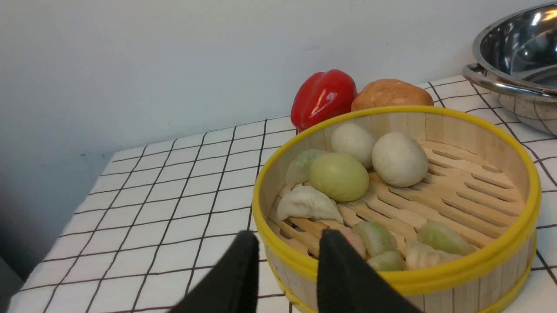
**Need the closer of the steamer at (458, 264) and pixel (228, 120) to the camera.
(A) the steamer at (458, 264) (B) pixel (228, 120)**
A

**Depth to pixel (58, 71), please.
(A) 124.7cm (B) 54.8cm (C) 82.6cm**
B

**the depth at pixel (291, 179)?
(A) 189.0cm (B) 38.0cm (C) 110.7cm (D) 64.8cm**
B

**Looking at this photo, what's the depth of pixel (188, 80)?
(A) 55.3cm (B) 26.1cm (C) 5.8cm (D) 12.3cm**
A

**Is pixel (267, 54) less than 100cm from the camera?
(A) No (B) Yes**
B

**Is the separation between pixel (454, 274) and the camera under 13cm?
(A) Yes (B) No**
B

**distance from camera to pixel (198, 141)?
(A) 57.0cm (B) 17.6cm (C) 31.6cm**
A

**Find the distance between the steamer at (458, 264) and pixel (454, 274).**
0.6cm

